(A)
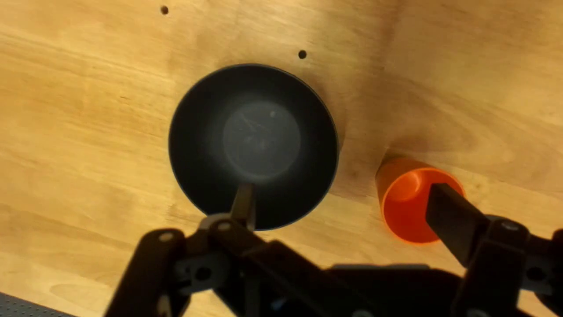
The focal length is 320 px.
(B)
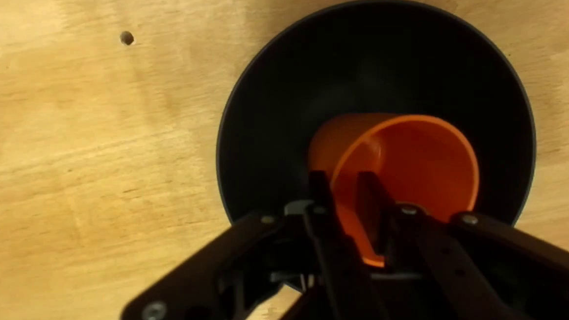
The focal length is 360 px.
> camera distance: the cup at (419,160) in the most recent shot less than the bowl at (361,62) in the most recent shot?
yes
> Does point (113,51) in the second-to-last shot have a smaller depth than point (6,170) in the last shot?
no
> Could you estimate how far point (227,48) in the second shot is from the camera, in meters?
0.252
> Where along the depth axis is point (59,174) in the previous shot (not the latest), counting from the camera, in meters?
0.424
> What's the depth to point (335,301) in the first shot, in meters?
0.072
